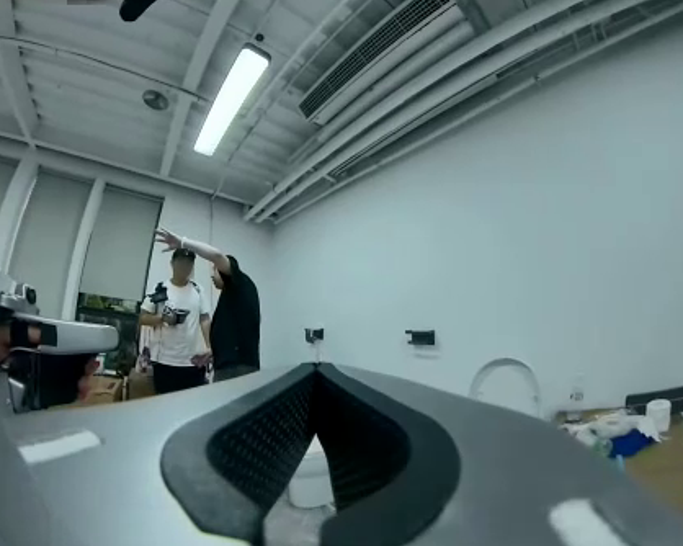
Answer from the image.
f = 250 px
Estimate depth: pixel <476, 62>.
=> about 1.05 m
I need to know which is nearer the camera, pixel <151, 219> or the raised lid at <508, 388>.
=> the raised lid at <508, 388>
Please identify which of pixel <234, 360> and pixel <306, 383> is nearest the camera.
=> pixel <306, 383>
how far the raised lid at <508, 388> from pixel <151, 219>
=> about 3.36 m
